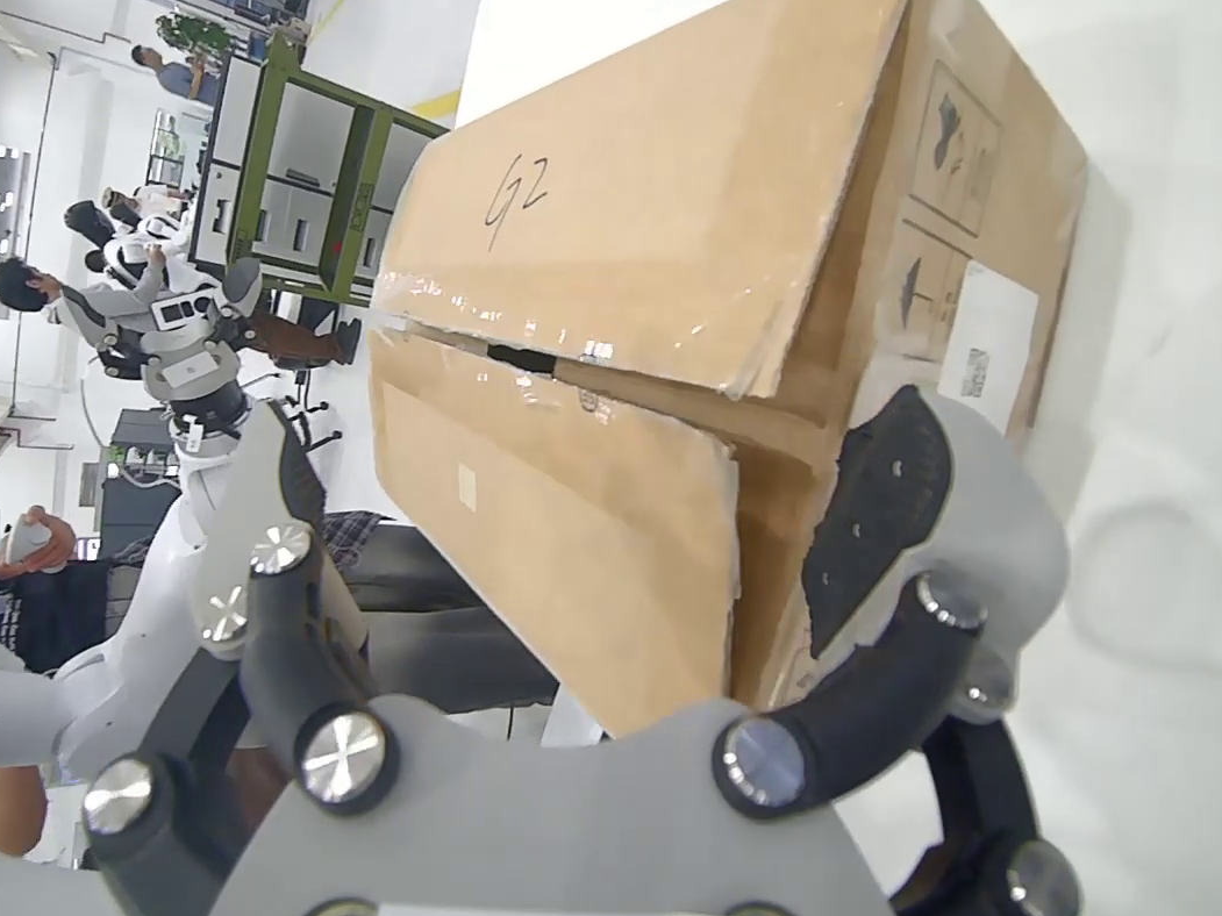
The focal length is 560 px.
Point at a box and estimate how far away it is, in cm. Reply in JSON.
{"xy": [808, 200], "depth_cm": 12.3}
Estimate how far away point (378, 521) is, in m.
1.04
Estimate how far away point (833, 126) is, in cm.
12.2
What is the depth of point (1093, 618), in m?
0.20
